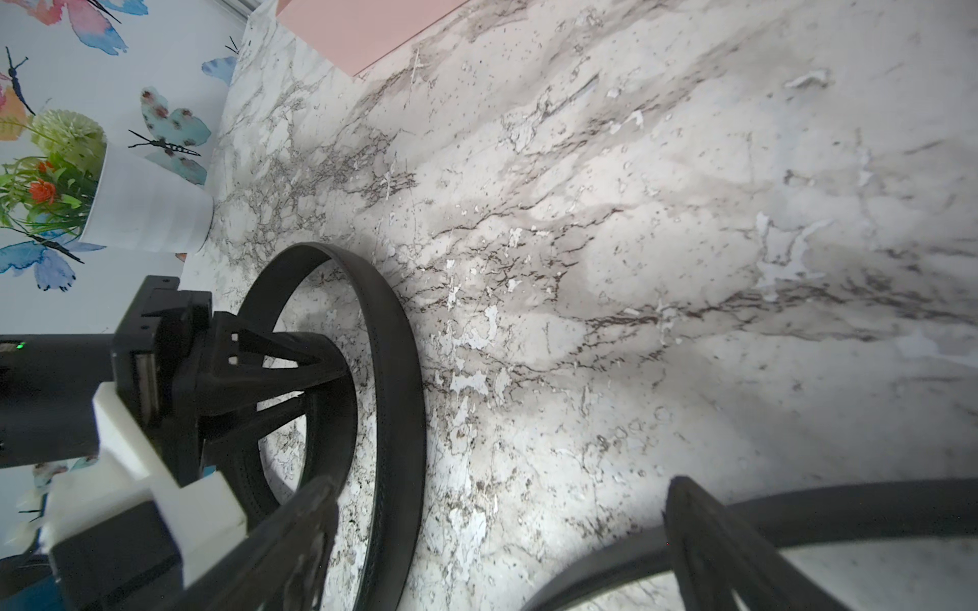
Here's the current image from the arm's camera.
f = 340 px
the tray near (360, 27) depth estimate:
27.6 centimetres.
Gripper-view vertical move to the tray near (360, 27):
Up.
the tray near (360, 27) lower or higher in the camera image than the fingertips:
Higher.
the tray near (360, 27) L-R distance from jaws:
Left by 10.9 centimetres.
